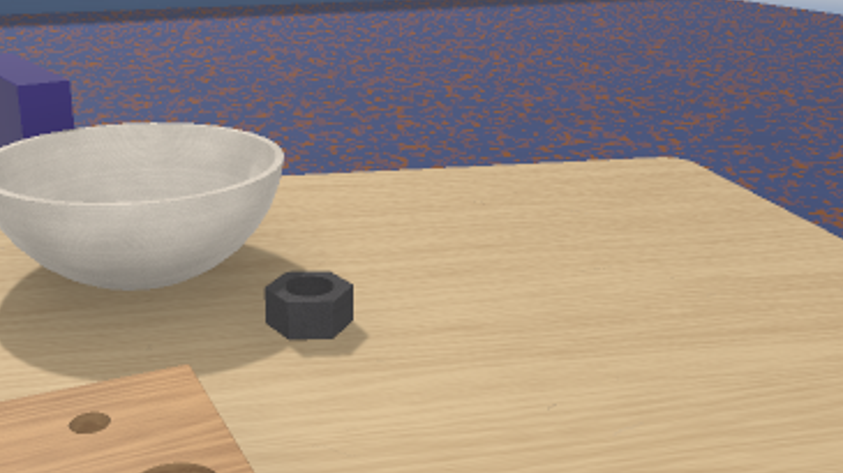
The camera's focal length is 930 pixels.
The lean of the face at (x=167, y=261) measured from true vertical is 36 deg.
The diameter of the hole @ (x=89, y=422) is 0.01 metres.
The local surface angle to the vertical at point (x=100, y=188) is 34 deg.
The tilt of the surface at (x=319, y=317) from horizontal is 90 deg.
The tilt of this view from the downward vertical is 70 deg.
